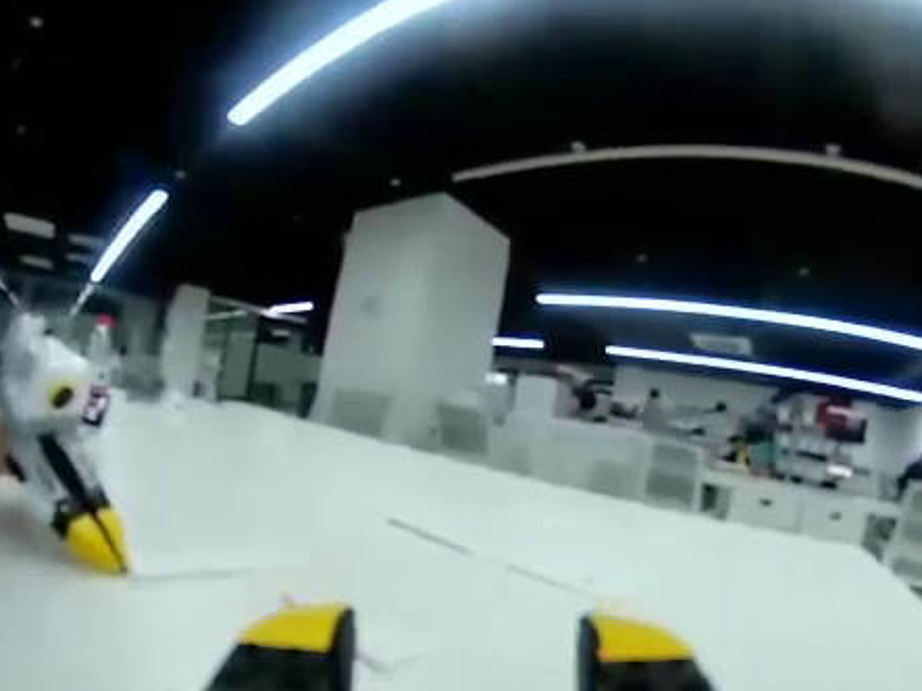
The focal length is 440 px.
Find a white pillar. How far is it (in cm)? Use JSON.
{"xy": [413, 321], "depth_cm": 311.5}
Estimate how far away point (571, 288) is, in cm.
449.9
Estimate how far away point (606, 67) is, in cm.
173.9
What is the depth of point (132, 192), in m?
3.13
